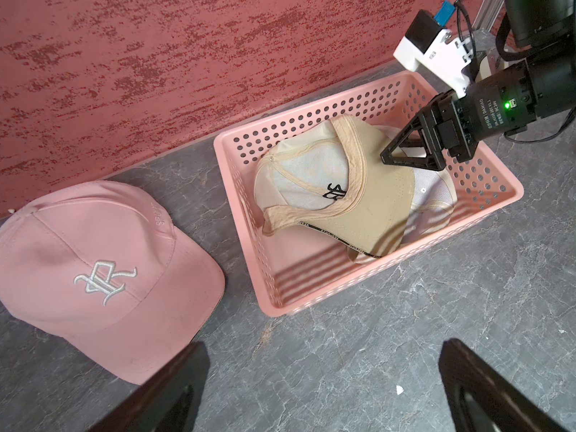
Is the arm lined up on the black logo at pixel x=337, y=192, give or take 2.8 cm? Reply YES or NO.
NO

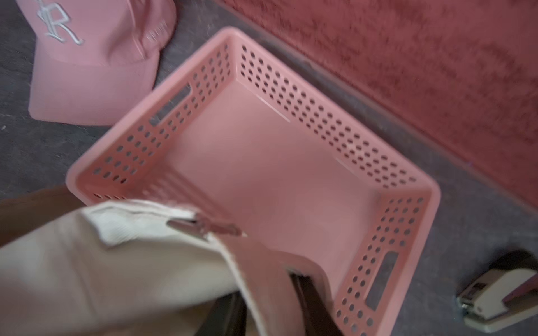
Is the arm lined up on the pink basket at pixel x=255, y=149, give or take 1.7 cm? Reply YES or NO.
NO

